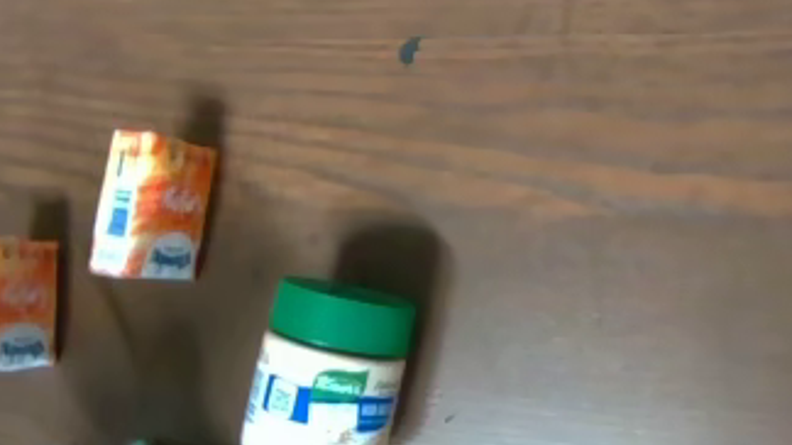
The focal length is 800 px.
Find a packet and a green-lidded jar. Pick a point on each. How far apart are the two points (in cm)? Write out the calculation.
Packet: at (157, 189), depth ~ 40.4 cm
Green-lidded jar: at (341, 326), depth ~ 34.9 cm
Difference in the image plane ~ 12.4 cm
Depth difference = 40.4 - 34.9 = 5.5 cm
Distance = sqrt(difference in the image plane**2 + depth difference**2) = sqrt(12.4**2 + 5.5**2) = 13.6 cm
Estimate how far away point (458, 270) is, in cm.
40.2
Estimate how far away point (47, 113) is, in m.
0.483
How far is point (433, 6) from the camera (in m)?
0.416
